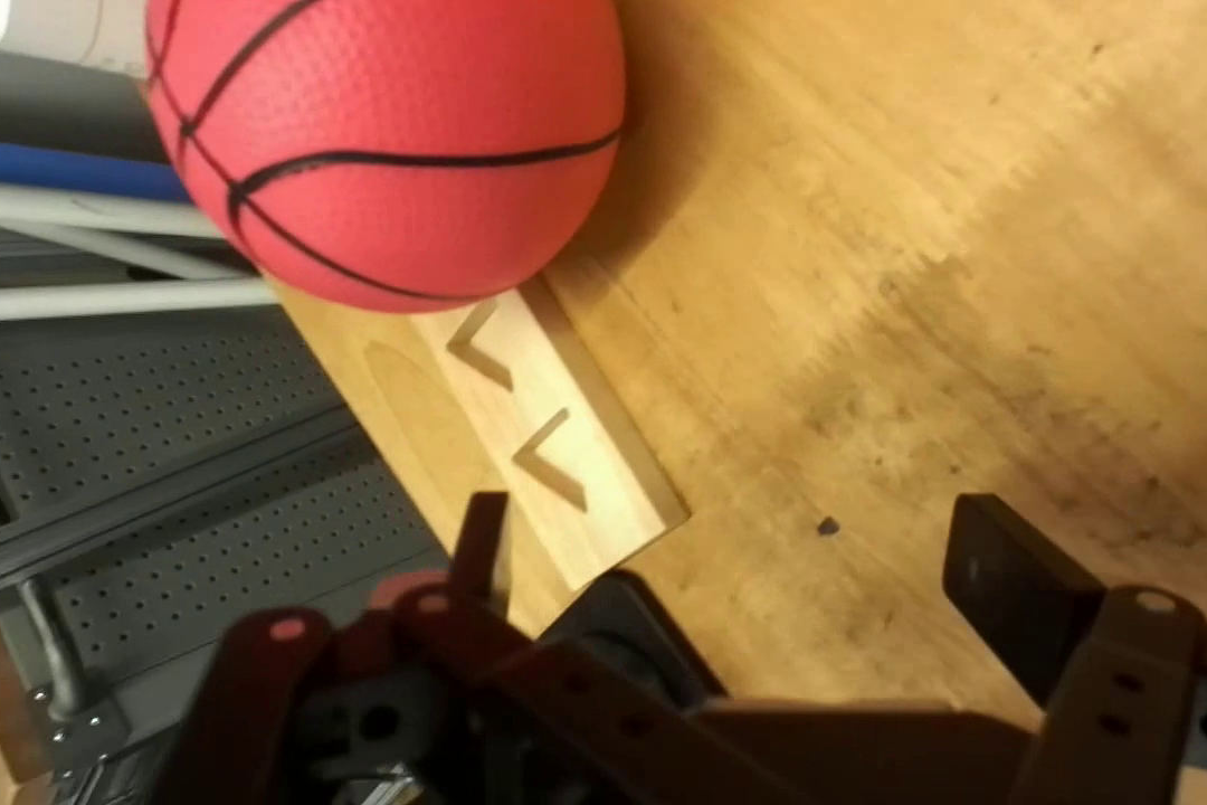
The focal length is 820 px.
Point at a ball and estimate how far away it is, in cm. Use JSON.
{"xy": [387, 130], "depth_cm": 16.8}
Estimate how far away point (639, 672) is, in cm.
26.9
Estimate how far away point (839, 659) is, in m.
0.232
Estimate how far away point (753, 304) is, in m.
0.226
